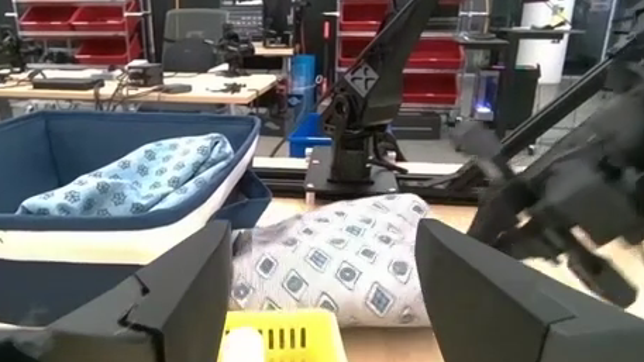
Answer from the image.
Measured from the camera, the surface at column 464, row 106 is 3752 millimeters away.
From the viewpoint of this photo, the surface at column 189, row 26 is 2623 millimeters away.
Looking through the camera, the surface at column 423, row 80 is about 3722 millimeters away.
A string stretched from the surface at column 140, row 228 to the surface at column 189, row 26 would measure 2636 millimeters.
Between the surface at column 368, row 320 and the surface at column 79, row 130, the distance is 399 millimeters.
Of the surface at column 386, row 313 and the surface at column 79, row 130, the camera is farther from the surface at column 79, row 130.
The direct distance between the surface at column 386, row 313 and the surface at column 464, row 106 works out to 3640 millimeters.
The surface at column 140, row 228 is at a depth of 262 millimeters.
